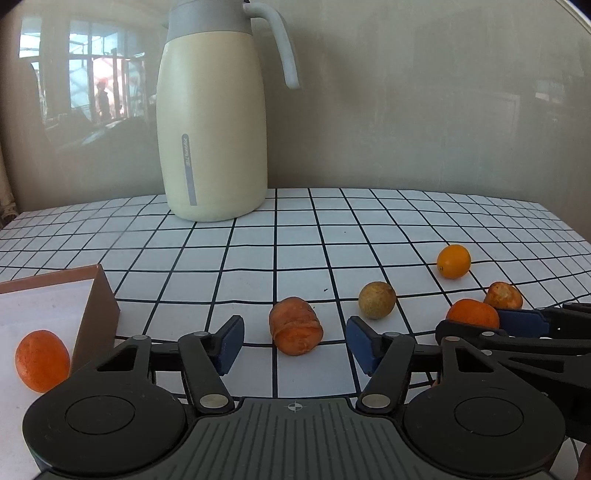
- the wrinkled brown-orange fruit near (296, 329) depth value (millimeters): 153
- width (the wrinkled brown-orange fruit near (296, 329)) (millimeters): 28
